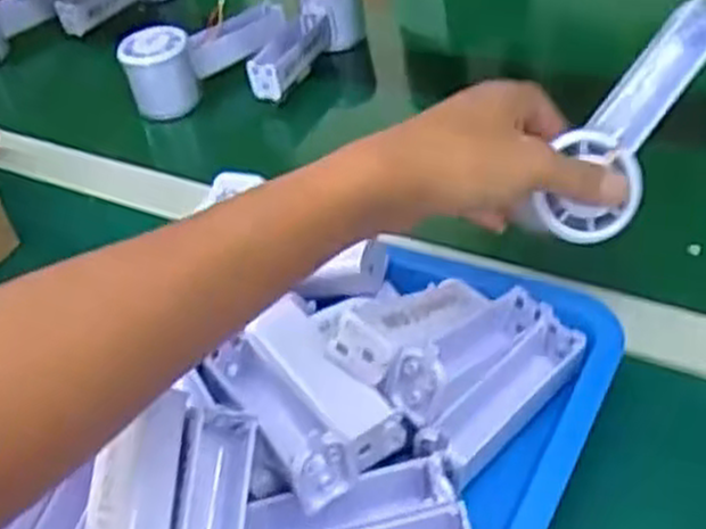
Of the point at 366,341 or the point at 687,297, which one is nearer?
the point at 366,341

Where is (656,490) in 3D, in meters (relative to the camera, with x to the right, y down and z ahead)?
(0.139, 0.104, 0.415)

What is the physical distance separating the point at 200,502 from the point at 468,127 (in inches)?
7.81

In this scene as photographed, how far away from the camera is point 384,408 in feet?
1.393

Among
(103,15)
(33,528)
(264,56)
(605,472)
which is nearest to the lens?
(33,528)

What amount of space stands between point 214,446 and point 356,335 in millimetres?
83

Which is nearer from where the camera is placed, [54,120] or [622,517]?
[622,517]

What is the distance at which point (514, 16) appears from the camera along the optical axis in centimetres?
116.6

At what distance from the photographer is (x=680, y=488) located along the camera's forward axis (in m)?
0.411

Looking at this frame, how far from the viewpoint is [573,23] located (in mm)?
1135

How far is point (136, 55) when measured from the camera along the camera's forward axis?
0.741 m

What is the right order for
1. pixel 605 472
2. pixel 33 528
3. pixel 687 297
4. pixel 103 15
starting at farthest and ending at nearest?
1. pixel 687 297
2. pixel 103 15
3. pixel 605 472
4. pixel 33 528

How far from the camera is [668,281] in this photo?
1.073 meters

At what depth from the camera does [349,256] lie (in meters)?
0.494

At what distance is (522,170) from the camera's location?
1.377 ft

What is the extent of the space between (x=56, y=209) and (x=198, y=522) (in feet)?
1.523

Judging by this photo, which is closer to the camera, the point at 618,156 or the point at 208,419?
the point at 208,419

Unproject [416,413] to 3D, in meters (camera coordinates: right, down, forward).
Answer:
(0.030, 0.070, 0.429)

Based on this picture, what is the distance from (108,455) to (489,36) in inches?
35.79

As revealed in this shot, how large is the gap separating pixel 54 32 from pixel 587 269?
658 mm

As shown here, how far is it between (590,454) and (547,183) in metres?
0.132

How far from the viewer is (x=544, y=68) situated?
1.188 metres

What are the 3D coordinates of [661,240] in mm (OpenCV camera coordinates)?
(369, -29, 1075)
